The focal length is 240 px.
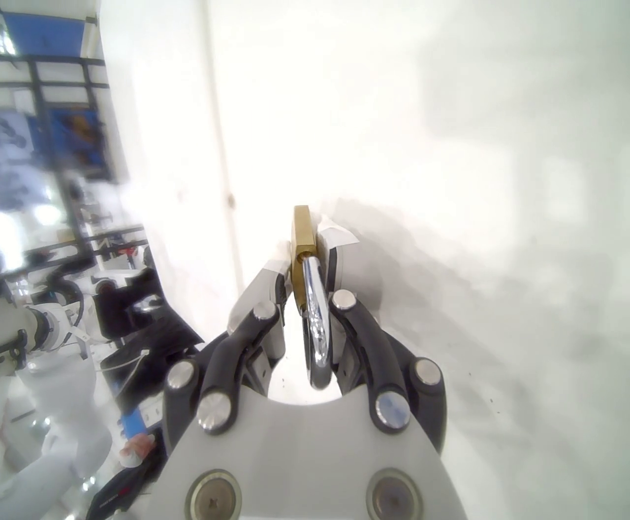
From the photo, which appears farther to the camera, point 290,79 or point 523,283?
point 290,79

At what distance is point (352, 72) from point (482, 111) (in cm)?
5.6

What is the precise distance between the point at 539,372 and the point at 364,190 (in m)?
0.099

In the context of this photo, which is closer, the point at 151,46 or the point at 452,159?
the point at 452,159

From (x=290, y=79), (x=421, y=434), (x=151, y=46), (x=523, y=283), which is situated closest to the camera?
(x=421, y=434)

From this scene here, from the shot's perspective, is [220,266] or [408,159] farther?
[220,266]

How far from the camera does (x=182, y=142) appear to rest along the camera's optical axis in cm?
24.0

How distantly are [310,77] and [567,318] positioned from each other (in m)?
0.145

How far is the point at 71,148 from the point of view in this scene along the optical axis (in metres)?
2.854

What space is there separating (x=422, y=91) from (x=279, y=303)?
9.6 centimetres

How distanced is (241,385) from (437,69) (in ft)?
0.391

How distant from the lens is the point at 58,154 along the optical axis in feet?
8.837

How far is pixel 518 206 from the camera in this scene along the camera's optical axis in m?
0.074

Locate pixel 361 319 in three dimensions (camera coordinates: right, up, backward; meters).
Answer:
(0.017, -0.023, -0.083)

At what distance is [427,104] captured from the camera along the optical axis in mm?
84

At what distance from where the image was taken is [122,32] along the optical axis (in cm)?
29.4

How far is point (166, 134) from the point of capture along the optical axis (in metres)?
0.265

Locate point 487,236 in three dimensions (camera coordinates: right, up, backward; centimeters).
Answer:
(6.2, 0.6, -8.3)

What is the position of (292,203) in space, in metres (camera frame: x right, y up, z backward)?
(-0.013, 0.032, -0.151)

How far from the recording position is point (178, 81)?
0.699 ft

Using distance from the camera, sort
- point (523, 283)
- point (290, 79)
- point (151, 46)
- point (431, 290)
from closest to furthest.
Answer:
1. point (523, 283)
2. point (431, 290)
3. point (290, 79)
4. point (151, 46)

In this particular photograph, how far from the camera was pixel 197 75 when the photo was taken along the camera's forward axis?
186 millimetres

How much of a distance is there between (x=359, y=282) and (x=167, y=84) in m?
0.283
